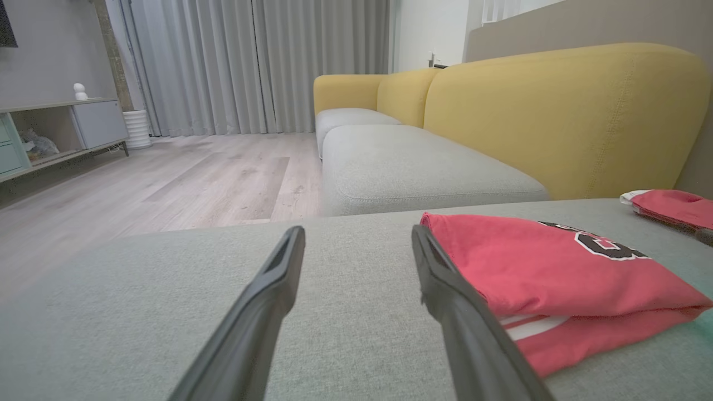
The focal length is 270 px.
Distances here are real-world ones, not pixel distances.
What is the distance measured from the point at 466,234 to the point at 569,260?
0.088m

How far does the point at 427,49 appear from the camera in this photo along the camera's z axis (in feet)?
7.153

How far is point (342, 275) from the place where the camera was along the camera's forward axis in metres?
0.276

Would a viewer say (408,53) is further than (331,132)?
Yes

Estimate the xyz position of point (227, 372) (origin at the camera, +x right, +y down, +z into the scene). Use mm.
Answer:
(-26, 32, 53)

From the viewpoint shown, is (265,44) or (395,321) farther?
(265,44)

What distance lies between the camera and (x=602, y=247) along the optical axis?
0.245 meters

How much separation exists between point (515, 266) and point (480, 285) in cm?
4.9

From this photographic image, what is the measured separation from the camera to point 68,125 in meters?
1.816

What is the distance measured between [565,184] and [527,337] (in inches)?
26.79

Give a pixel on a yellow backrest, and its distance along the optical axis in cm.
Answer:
(556, 111), 71.0 cm

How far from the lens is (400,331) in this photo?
0.698 feet

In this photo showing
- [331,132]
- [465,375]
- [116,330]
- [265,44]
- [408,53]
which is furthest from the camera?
[265,44]

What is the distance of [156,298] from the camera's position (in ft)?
0.834

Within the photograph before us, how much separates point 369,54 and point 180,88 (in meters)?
2.265

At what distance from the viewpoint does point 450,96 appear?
1277 millimetres

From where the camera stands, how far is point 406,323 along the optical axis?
0.716 ft

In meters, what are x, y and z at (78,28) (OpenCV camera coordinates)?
(-2.400, -1.593, 2.183)
